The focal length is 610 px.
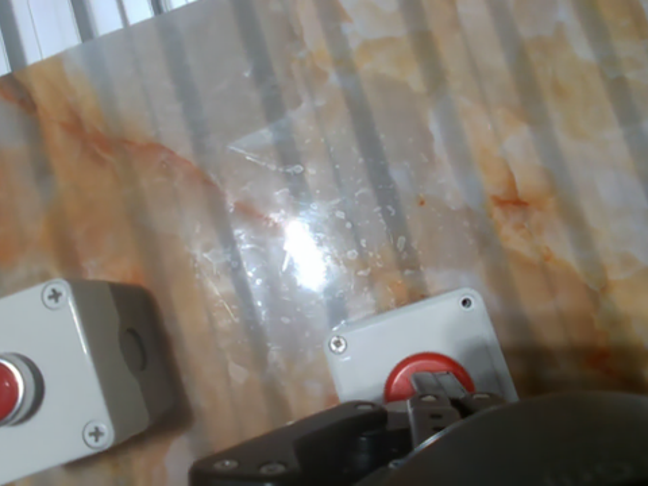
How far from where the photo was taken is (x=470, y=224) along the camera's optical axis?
330mm

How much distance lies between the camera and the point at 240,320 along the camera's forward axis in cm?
33.5

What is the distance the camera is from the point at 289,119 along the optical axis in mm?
344

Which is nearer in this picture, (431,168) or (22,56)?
(431,168)

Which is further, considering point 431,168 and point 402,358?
point 431,168

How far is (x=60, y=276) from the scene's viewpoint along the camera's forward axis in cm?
34.6

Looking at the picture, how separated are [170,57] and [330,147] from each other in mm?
106

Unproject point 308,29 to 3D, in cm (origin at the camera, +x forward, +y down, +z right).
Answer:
(34.8, -12.1, -0.9)

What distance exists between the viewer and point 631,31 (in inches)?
13.07

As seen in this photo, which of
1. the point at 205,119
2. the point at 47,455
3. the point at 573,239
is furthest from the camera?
the point at 205,119

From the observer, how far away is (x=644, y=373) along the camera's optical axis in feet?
1.035

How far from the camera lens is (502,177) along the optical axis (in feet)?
1.086

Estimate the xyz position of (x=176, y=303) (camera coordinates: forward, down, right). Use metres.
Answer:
(0.339, 0.033, -0.082)

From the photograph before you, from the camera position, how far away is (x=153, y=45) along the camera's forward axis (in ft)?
1.163

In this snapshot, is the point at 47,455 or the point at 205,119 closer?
the point at 47,455

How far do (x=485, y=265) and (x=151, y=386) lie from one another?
18.4 cm

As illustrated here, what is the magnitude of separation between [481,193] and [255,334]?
14.5 cm

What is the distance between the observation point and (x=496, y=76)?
1.104 ft

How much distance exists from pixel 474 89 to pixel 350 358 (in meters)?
0.170

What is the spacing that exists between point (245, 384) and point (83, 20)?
9.05 inches

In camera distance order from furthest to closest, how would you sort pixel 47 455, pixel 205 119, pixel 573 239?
pixel 205 119, pixel 573 239, pixel 47 455

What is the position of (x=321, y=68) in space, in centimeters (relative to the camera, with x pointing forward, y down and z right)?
(34.5, -9.9, -0.1)

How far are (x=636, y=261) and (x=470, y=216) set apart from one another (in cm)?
8.9
